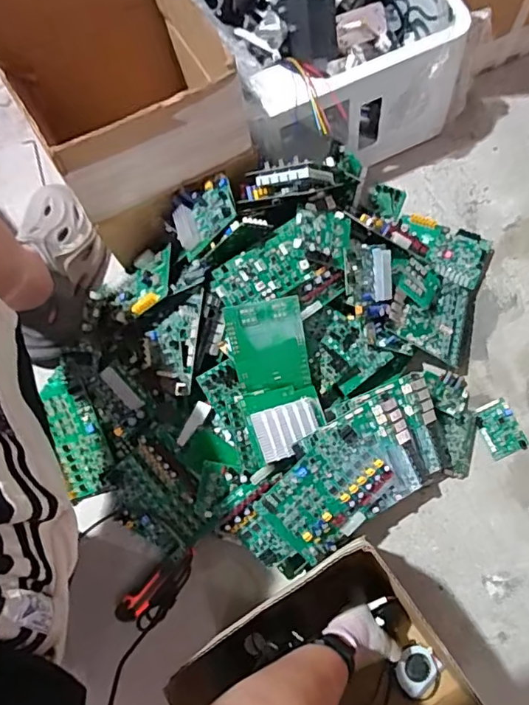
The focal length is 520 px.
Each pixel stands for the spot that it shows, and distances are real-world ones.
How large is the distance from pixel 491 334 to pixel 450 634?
0.488m

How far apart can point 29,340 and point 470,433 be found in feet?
2.257

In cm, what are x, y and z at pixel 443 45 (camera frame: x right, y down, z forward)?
(27.5, -45.1, 82.0)

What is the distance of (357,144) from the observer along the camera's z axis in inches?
35.41

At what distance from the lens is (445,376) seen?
2.678 feet

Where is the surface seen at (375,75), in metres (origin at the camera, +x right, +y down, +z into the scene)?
(0.172, -0.400, 0.818)

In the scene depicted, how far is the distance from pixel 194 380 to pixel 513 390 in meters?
0.508

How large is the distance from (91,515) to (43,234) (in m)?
0.440

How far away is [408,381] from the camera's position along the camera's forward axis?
2.363 feet

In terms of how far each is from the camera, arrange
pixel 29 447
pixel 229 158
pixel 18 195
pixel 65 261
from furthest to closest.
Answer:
pixel 18 195 → pixel 65 261 → pixel 229 158 → pixel 29 447

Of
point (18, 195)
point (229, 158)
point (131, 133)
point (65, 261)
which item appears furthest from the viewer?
point (18, 195)

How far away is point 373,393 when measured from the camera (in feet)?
2.329

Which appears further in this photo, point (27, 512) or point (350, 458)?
point (350, 458)

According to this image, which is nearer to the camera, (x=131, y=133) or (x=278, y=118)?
(x=131, y=133)

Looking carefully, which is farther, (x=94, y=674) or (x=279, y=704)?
(x=94, y=674)

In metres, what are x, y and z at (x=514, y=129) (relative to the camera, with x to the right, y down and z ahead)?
(0.476, -0.411, 0.985)

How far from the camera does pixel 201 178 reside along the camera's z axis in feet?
2.501

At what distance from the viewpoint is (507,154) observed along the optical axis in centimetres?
97.2

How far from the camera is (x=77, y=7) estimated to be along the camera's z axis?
2.696 ft

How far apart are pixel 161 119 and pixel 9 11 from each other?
299 mm

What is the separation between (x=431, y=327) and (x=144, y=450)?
47.6cm

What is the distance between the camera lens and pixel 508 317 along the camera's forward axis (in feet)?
2.793

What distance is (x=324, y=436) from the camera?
67.6 cm
